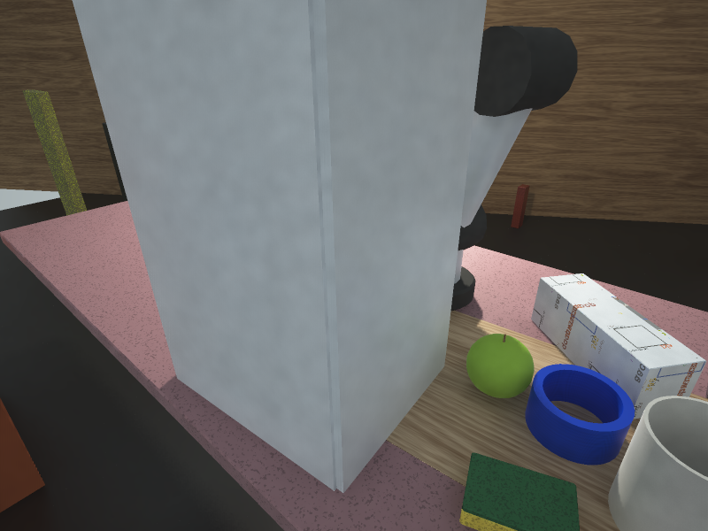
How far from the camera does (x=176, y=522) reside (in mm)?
1190

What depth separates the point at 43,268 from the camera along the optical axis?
0.810 metres

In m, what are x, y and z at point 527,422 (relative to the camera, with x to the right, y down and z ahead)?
(0.193, 0.174, 0.454)

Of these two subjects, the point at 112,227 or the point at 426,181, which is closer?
the point at 426,181

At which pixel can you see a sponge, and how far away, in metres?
(516,498), 0.355 metres

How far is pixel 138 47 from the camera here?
1.015 ft

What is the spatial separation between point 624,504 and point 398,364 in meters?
0.221

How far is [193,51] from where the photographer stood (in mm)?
275

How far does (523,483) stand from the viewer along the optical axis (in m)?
0.367

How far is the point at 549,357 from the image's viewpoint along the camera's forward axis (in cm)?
55.5

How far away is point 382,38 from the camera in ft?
0.829

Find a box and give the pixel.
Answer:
(614, 340)

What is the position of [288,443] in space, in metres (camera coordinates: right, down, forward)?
(-0.066, 0.179, 0.411)

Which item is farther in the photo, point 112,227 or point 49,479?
point 49,479

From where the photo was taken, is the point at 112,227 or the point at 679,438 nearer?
the point at 679,438

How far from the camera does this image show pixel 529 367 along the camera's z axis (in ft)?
1.518

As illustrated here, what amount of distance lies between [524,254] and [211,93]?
2.738 m

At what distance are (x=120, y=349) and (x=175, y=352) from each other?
0.476 ft

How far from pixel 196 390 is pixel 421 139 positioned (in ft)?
1.307
